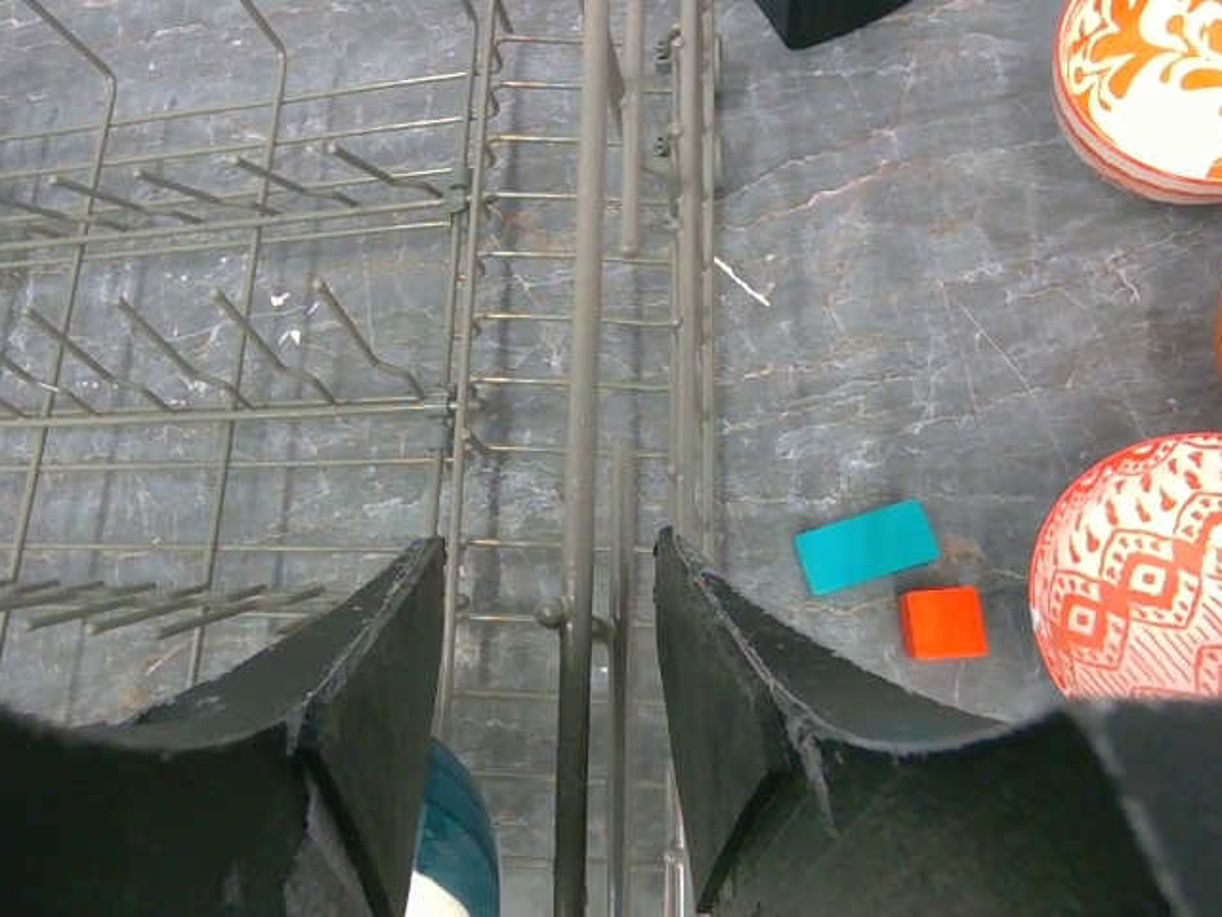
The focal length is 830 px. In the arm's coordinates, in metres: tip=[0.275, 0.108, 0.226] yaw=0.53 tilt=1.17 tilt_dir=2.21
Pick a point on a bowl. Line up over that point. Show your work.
Bowl: pixel (1200, 574)
Going straight down, the gripper lands at: (674, 632)
Gap right in the image ≈ 0.195 m
Gap up in the image ≈ 0.016 m
Image right, in the arm's axes = (cos(yaw), sin(yaw)) = (cos(0.53), sin(0.53)) = (0.863, 0.506)
Image up, in the arm's axes = (-sin(yaw), cos(yaw)) = (-0.506, 0.863)
Move = gap right × image right + gap up × image up = 0.195 × (0.863, 0.506) + 0.016 × (-0.506, 0.863) = (0.160, 0.112) m
New position = tip + move = (0.275, 0.108) + (0.160, 0.112) = (0.435, 0.220) m
Length of the move = √(0.160² + 0.112²) = 0.195 m
Lined up already (within 0.02 m)? 0.195 ≥ 0.02, so no
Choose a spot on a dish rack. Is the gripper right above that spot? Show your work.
Dish rack: pixel (209, 323)
Going straight down, the gripper lands at: (674, 632)
Gap right in the image ≈ -0.247 m
Gap up in the image ≈ 0.168 m
Image right, in the arm's axes = (cos(yaw), sin(yaw)) = (cos(0.53), sin(0.53)) = (0.863, 0.506)
Image up, in the arm's axes = (-sin(yaw), cos(yaw)) = (-0.506, 0.863)
Move = gap right × image right + gap up × image up = -0.247 × (0.863, 0.506) + 0.168 × (-0.506, 0.863) = (-0.298, 0.020) m
New position = tip + move = (0.275, 0.108) + (-0.298, 0.020) = (-0.023, 0.128) m
Length of the move = √((-0.298)² + 0.020²) = 0.299 m
Lined up (within 0.02 m)? 0.299 ≥ 0.02, so no
